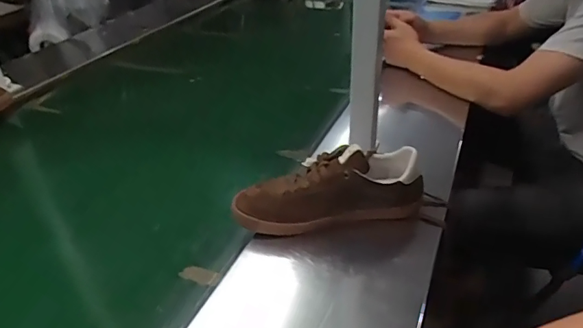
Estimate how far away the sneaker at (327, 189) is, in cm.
62.5
